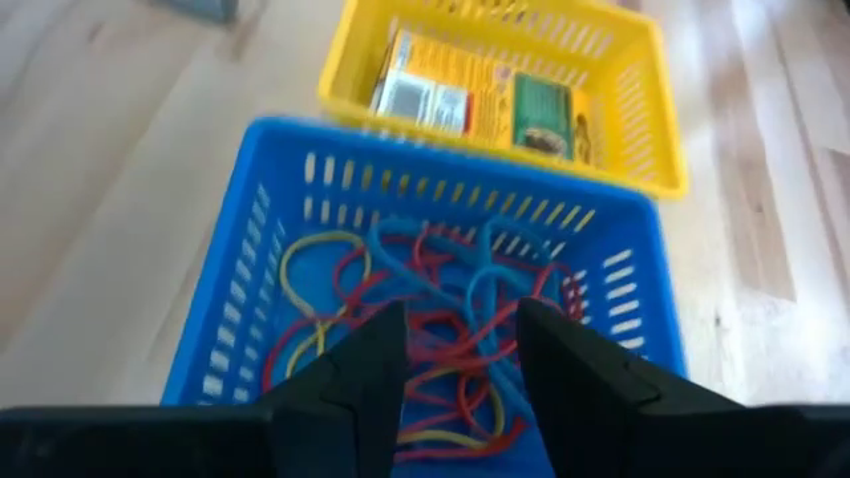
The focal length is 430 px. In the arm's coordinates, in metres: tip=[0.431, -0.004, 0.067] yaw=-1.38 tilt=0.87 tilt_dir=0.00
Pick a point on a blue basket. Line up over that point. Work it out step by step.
Blue basket: pixel (323, 178)
Going straight down, the gripper lands at: (416, 372)
Gap right in the image ≈ -0.044 m
Gap up in the image ≈ 0.062 m
Image right, in the arm's axes = (cos(yaw), sin(yaw)) = (cos(-1.38), sin(-1.38)) = (0.190, -0.982)
Image up, in the arm's axes = (-sin(yaw), cos(yaw)) = (0.982, 0.190)
Move = gap right × image right + gap up × image up = -0.044 × (0.190, -0.982) + 0.062 × (0.982, 0.190) = (0.053, 0.055) m
New position = tip + move = (0.431, -0.004) + (0.053, 0.055) = (0.484, 0.051) m
Distance to move = √(0.053² + 0.055²) = 0.076 m
Lined up to begin with (within 0.02 m)? 0.076 ≥ 0.02, so no
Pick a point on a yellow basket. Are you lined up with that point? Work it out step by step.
Yellow basket: pixel (582, 44)
Going straight down, the gripper lands at: (416, 372)
Gap right in the image ≈ 0.082 m
Gap up in the image ≈ 0.171 m
Image right, in the arm's axes = (cos(yaw), sin(yaw)) = (cos(-1.38), sin(-1.38)) = (0.190, -0.982)
Image up, in the arm's axes = (-sin(yaw), cos(yaw)) = (0.982, 0.190)
Move = gap right × image right + gap up × image up = 0.082 × (0.190, -0.982) + 0.171 × (0.982, 0.190) = (0.184, -0.048) m
New position = tip + move = (0.431, -0.004) + (0.184, -0.048) = (0.615, -0.052) m
Distance to move = √(0.184² + (-0.048)²) = 0.190 m
Lined up (within 0.02 m)? 0.190 ≥ 0.02, so no
